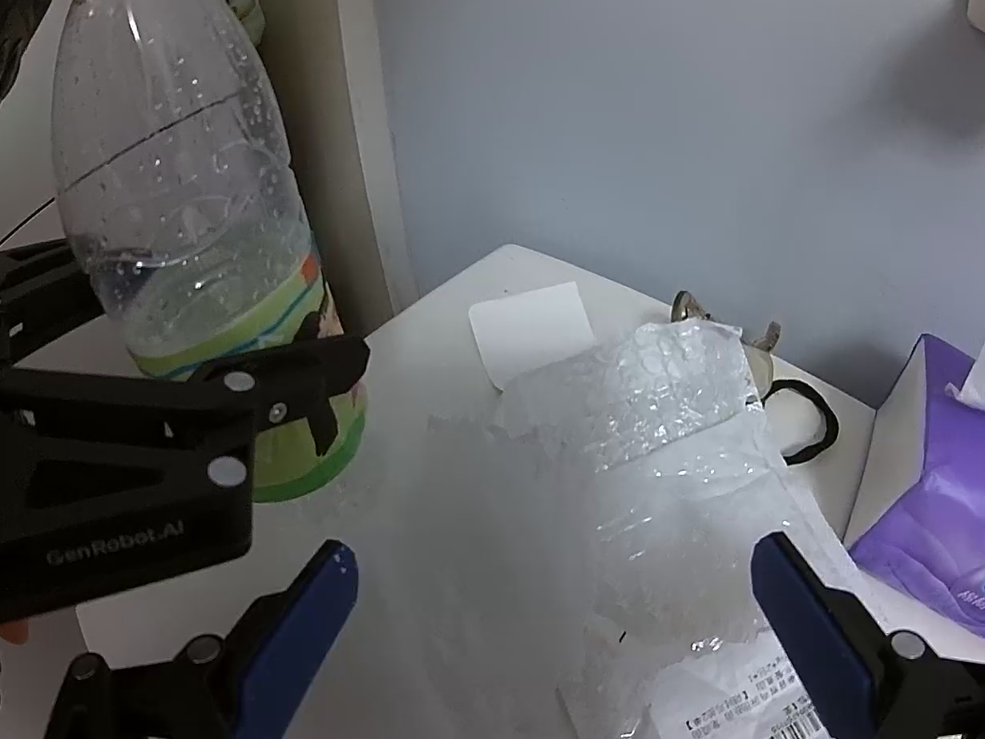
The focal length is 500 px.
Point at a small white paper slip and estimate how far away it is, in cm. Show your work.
Position in the image: (541, 327)
Edges: (478, 350), (585, 312)
Size in pixels = √((585 - 478)² + (350 - 312)²) = 114 px
True size ≈ 5.8 cm
Depth = focal length · true size / size in pixels = 500 · 5.8 / 114 = 25.4 cm
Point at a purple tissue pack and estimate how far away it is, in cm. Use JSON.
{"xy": [968, 515], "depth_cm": 11.4}
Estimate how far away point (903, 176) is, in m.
0.152
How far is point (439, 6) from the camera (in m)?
0.210
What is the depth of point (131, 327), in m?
0.085
